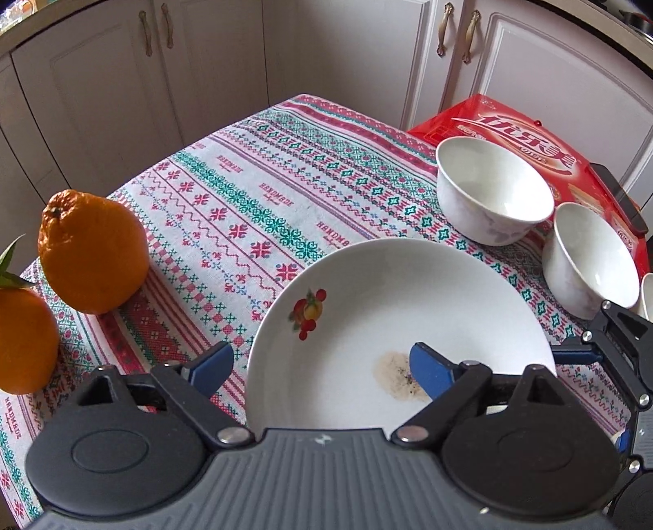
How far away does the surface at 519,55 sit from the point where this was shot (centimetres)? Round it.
Approximately 42 centimetres
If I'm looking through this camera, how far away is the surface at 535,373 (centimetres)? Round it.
Approximately 8 centimetres
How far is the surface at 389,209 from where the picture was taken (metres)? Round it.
Approximately 0.25 metres
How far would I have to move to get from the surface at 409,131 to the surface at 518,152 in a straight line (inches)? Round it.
Approximately 7 inches
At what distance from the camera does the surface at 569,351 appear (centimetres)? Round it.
Approximately 14 centimetres
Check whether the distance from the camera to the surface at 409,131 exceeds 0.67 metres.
Nope
